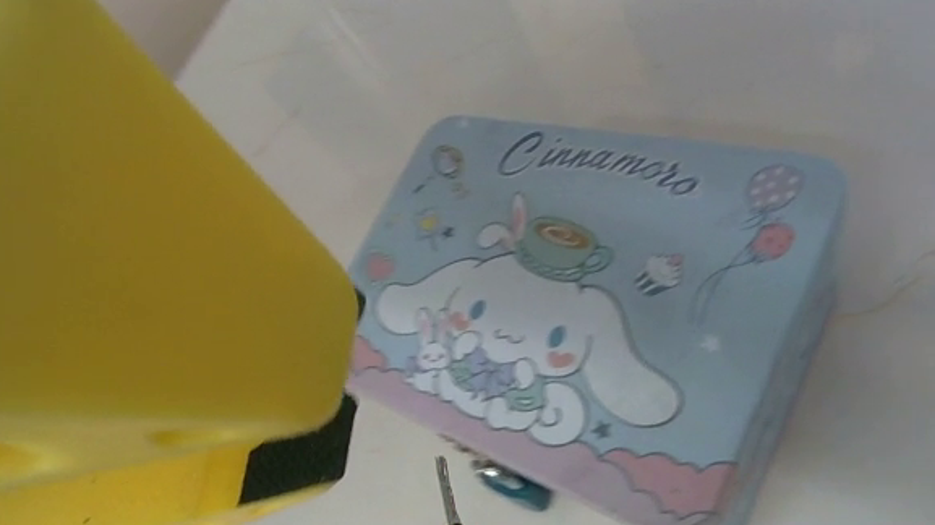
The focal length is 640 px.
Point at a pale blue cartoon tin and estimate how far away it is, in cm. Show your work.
Pixel: (598, 307)
Endpoints: (518, 471), (651, 139)
Size in pixels = √((651 - 518)² + (471 - 139)²) = 358 px
True size ≈ 12.8 cm
Distance = focal length · true size / size in pixels = 640 · 12.8 / 358 = 22.9 cm
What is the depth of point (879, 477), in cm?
22.0
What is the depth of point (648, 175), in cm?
22.4
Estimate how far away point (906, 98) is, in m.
0.270
